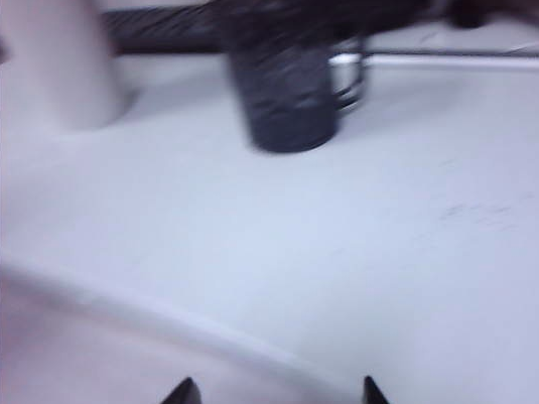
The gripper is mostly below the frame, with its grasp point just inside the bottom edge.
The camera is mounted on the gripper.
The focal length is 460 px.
<question>Move the end effector until it points at the black cup at (275, 31) — how far in each direction, sideways and vertical?</question>
<answer>Left by 2.5 cm and up by 2.6 cm.</answer>
<question>Still short of the black cup at (275, 31) after the jaws advance 10 cm straight ahead?</question>
<answer>Yep.</answer>
